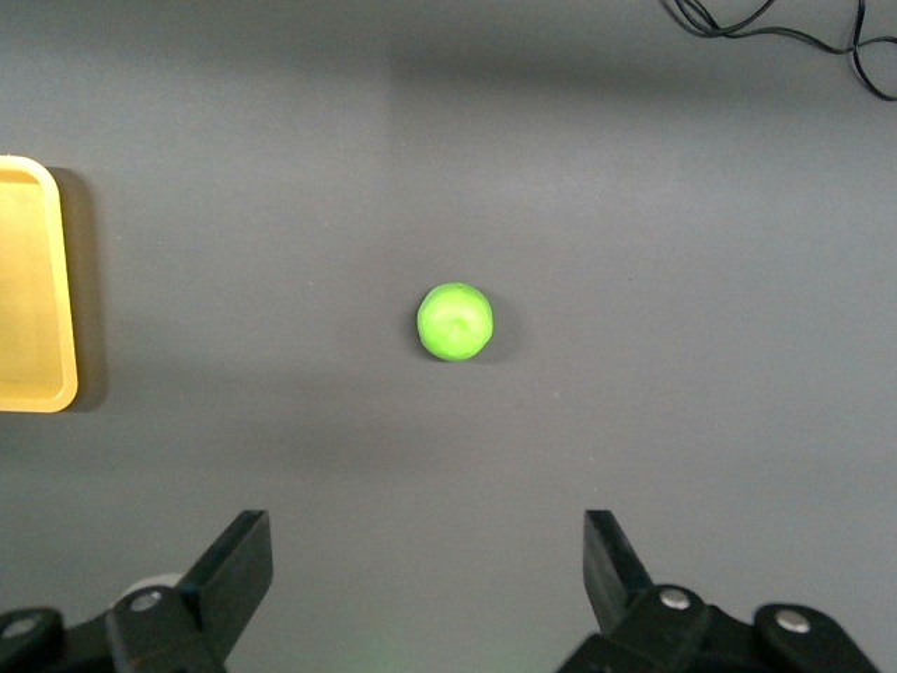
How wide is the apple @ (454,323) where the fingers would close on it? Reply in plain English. Probably around 7.6 centimeters.
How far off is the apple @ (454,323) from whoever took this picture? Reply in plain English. Roughly 51.4 centimeters from the viewpoint.
